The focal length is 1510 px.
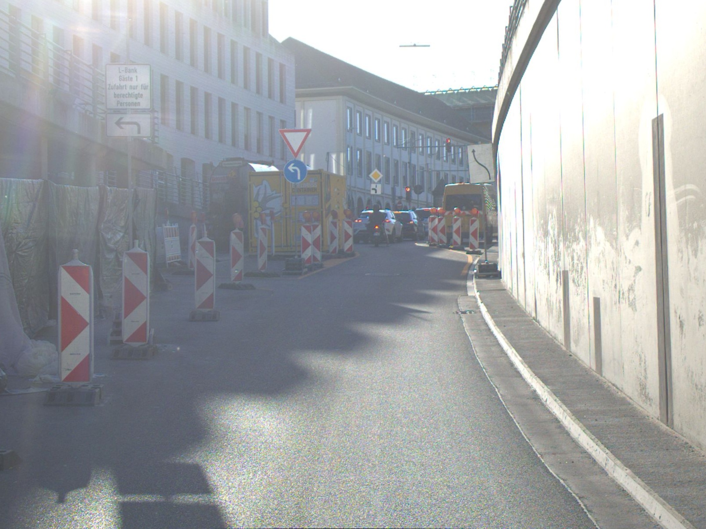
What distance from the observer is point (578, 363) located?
15398 millimetres

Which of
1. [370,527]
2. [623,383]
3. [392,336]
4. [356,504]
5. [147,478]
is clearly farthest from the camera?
[392,336]

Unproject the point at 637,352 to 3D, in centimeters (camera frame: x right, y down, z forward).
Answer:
(232, 72, 1237)

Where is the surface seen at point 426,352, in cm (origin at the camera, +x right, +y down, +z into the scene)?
(86, 101, 1759)

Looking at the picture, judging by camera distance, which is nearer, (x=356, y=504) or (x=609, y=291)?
(x=356, y=504)

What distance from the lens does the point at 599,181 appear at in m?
14.4

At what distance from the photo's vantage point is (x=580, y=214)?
52.7 feet

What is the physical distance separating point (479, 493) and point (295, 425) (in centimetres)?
315

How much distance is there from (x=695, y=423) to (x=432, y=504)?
2.28m

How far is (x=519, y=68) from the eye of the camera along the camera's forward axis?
24.7 meters

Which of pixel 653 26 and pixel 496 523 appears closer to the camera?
pixel 496 523

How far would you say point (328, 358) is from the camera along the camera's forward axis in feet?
55.6

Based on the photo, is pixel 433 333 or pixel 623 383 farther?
pixel 433 333

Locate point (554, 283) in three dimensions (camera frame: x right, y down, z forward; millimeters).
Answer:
(2572, 240, 19324)

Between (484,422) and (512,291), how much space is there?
1635cm

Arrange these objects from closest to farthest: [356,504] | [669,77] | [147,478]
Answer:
[356,504] → [147,478] → [669,77]

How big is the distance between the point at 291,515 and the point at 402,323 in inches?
531

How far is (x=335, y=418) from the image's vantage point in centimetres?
1212

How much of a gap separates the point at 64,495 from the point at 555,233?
11.4m

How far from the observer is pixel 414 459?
10137 mm

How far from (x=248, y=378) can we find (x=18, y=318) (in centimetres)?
262

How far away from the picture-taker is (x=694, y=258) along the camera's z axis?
9.93 meters

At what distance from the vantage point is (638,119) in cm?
1196
